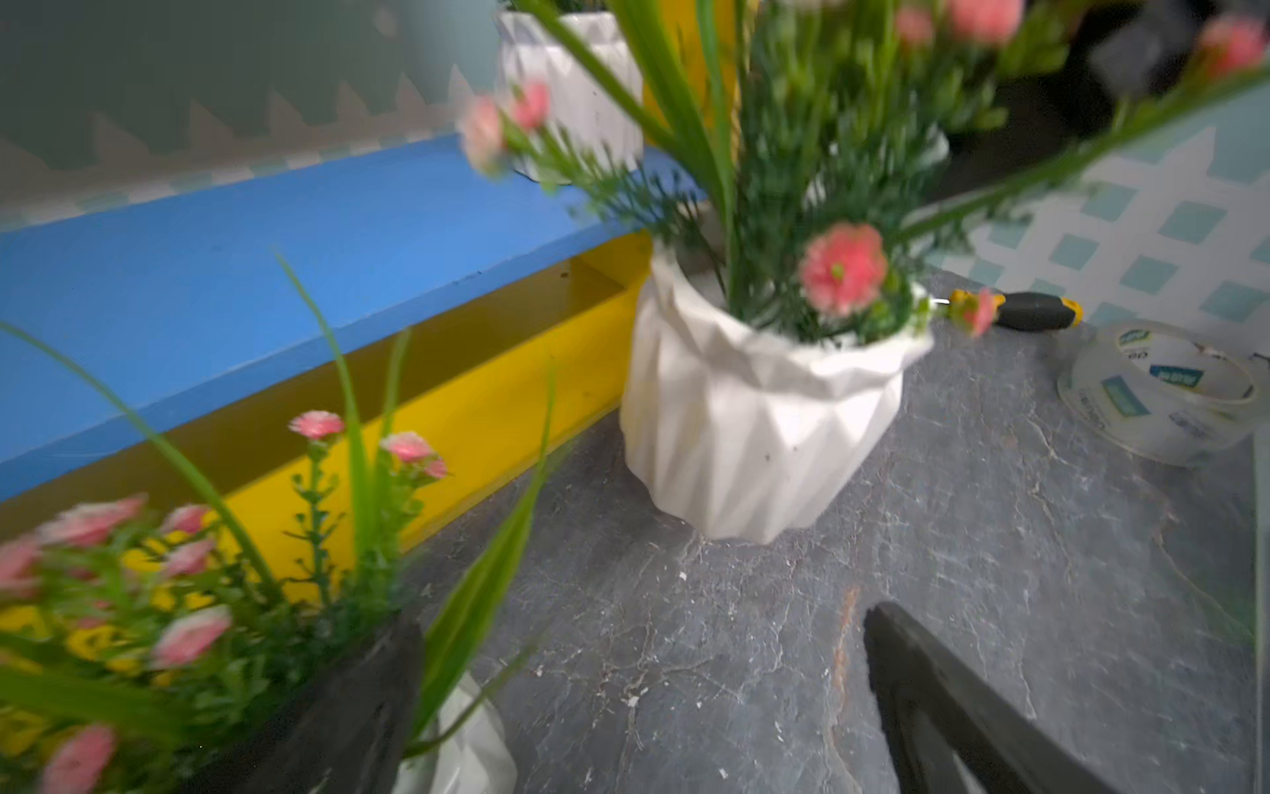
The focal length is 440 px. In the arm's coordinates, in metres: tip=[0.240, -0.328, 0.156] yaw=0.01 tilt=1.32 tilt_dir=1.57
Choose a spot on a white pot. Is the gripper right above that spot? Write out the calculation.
White pot: pixel (756, 417)
Going straight down, the gripper lands at: (635, 781)
Error right in the picture ≈ 0.029 m
Error up in the picture ≈ 0.044 m
Picture right, in the arm's axes = (cos(yaw), sin(yaw)) = (cos(0.01), sin(0.01)) = (1.000, 0.010)
Picture up, in the arm's axes = (-sin(yaw), cos(yaw)) = (-0.010, 1.000)
Move = error right * picture right + error up * picture up = 0.029 * (1.000, 0.010) + 0.044 * (-0.010, 1.000) = (0.029, 0.044) m
Target = tip + move = (0.240, -0.328) + (0.029, 0.044) = (0.269, -0.284) m
Distance to move = sqrt(0.029^2 + 0.044^2) = 0.053 m
Lined up (within 0.02 m)? 0.053 >= 0.02, so no
